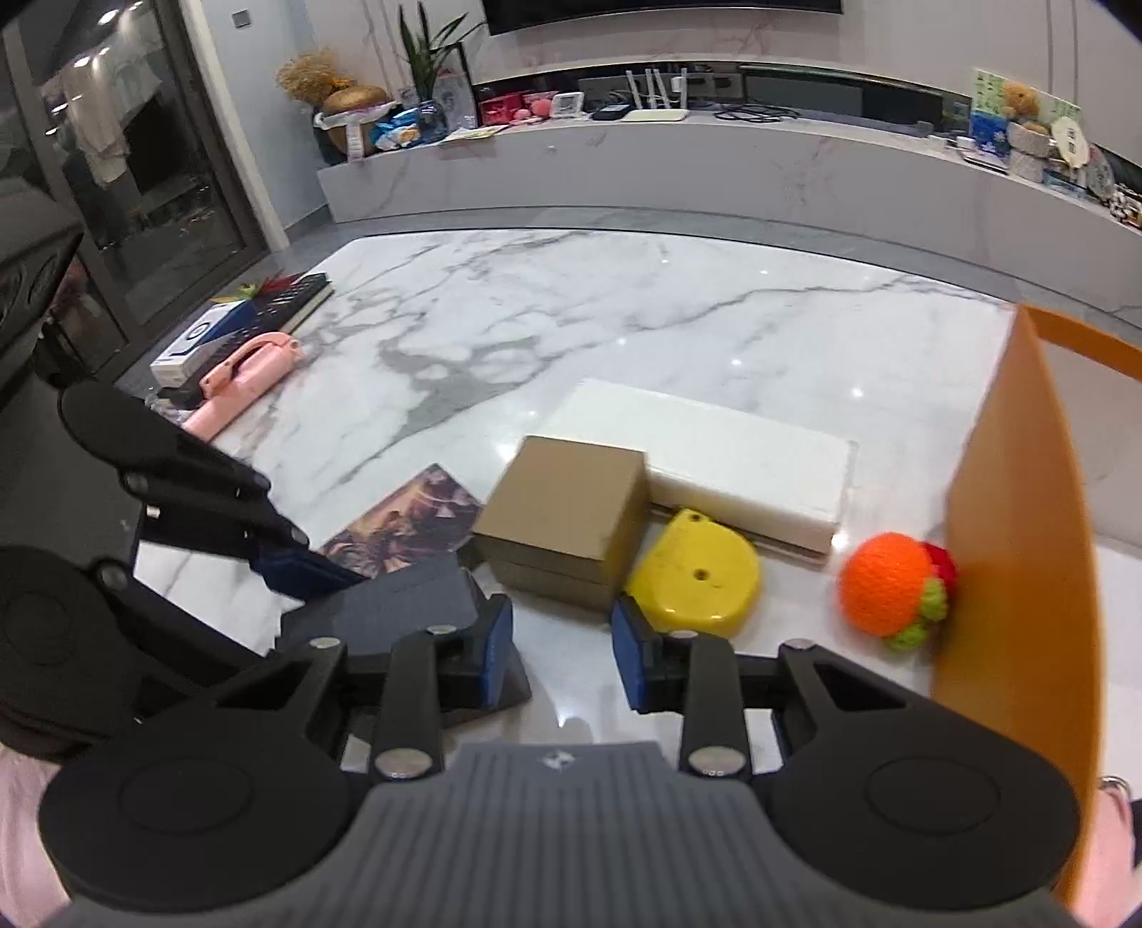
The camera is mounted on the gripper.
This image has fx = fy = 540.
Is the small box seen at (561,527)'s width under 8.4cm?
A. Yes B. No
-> A
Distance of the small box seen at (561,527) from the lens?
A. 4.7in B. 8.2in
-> B
